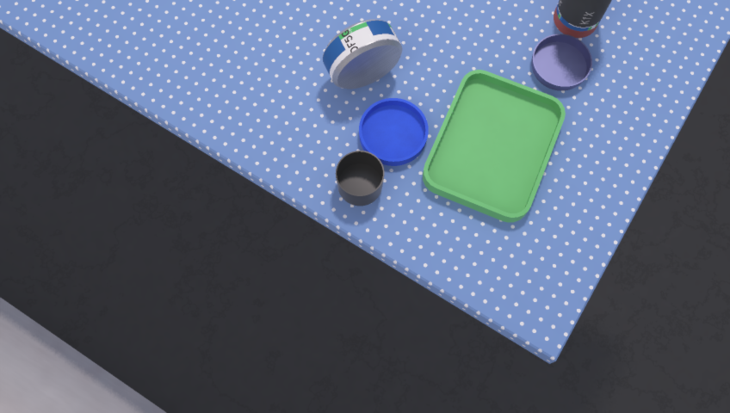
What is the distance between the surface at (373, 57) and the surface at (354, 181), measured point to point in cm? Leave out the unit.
13.5
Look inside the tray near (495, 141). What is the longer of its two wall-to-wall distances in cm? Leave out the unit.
14.5
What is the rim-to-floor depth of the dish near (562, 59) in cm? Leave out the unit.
1.2
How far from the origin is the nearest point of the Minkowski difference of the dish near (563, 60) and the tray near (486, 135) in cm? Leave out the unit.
1.6
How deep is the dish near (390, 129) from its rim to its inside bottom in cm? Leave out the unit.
1.1
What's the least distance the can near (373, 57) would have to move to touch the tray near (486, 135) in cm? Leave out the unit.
7.4
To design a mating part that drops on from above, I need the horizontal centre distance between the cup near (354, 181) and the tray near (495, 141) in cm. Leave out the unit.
15.5
